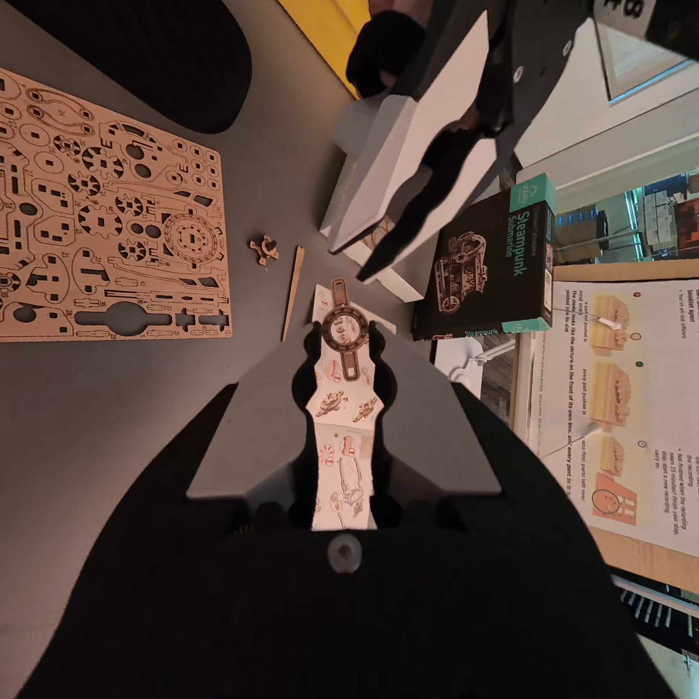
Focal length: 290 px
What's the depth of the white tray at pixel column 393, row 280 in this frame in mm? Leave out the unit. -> 382
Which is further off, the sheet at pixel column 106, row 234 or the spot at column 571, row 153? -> spot at column 571, row 153
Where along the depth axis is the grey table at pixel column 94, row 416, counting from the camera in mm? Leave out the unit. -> 198
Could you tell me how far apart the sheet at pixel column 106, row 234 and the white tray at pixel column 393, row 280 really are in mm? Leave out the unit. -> 289
